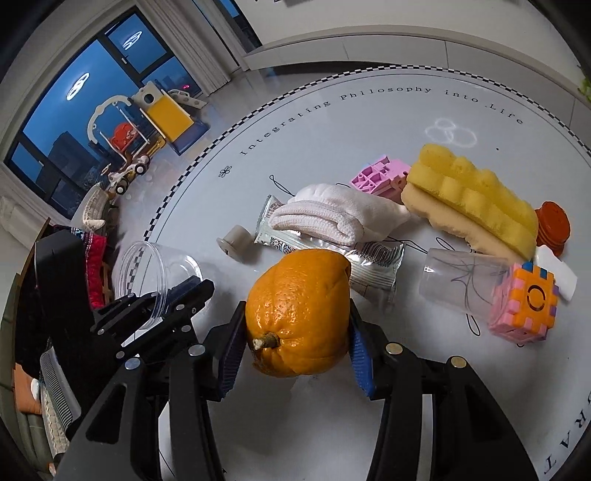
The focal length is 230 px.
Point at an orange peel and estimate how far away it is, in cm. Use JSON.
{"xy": [299, 311], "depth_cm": 9.2}
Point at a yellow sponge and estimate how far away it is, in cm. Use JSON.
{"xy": [473, 196], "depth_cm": 10.5}
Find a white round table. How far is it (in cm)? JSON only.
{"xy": [332, 426], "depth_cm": 11.7}
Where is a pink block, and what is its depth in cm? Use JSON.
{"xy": [381, 178], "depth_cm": 15.7}
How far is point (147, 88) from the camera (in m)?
1.839
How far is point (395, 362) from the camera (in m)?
0.068
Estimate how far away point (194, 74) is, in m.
2.229
